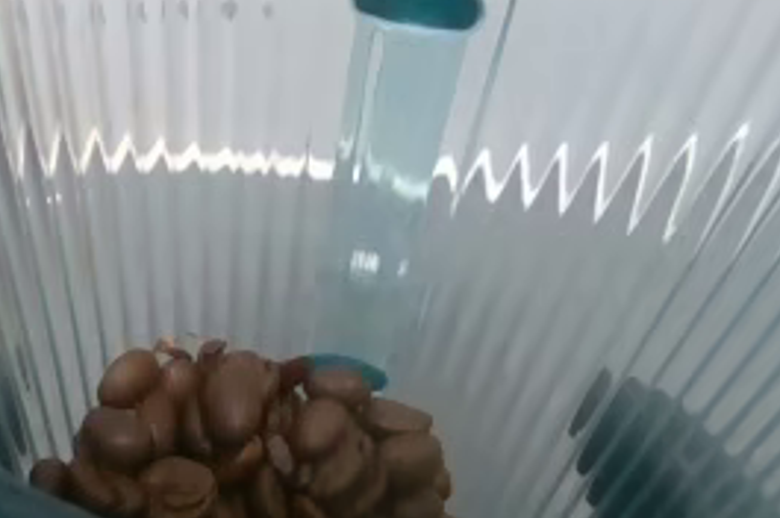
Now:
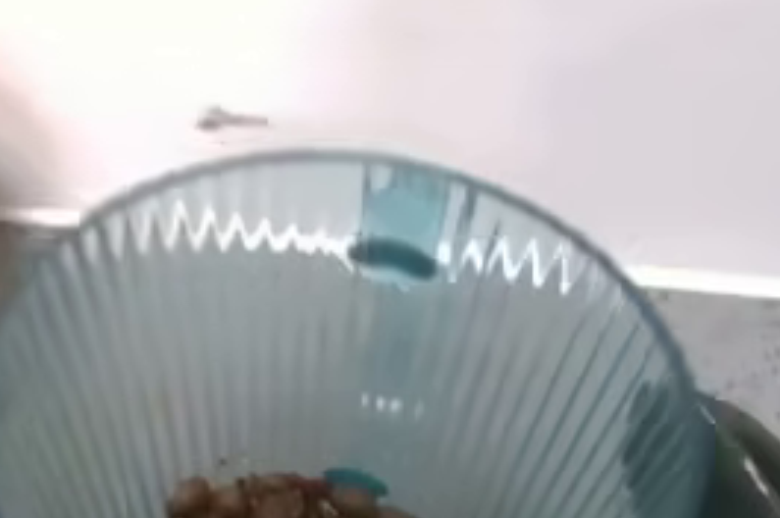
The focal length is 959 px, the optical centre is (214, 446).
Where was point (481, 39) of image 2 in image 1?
out of view
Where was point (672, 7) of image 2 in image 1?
out of view
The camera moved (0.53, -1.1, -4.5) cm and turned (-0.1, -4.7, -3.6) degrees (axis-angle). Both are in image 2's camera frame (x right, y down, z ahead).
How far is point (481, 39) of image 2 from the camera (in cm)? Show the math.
Same point in image 1: out of view, so can't triangulate
Estimated depth ≈ 23.5 cm
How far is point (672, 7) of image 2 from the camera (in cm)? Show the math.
Same point in image 1: out of view, so can't triangulate
Estimated depth ≈ 22.1 cm
